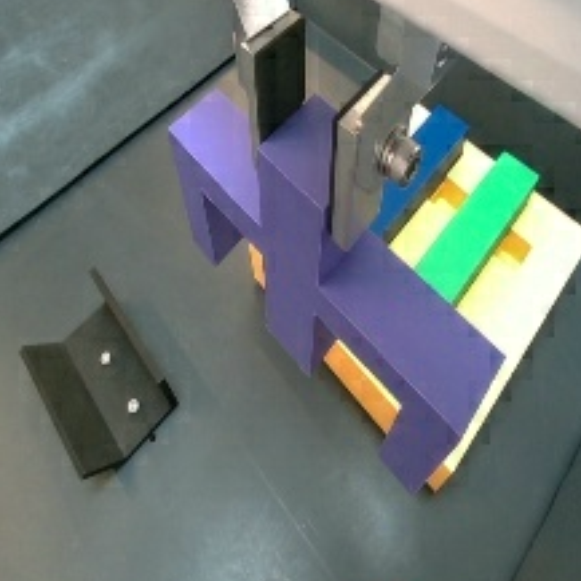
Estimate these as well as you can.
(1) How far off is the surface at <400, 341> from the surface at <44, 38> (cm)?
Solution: About 52.3 cm apart.
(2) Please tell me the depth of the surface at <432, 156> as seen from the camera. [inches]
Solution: I'd estimate 15.6 in.
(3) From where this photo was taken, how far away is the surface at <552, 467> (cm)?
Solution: I'd estimate 36.1 cm.
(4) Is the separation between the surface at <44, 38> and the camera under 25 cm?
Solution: nope
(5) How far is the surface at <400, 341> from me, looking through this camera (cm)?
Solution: I'd say 15.4 cm.
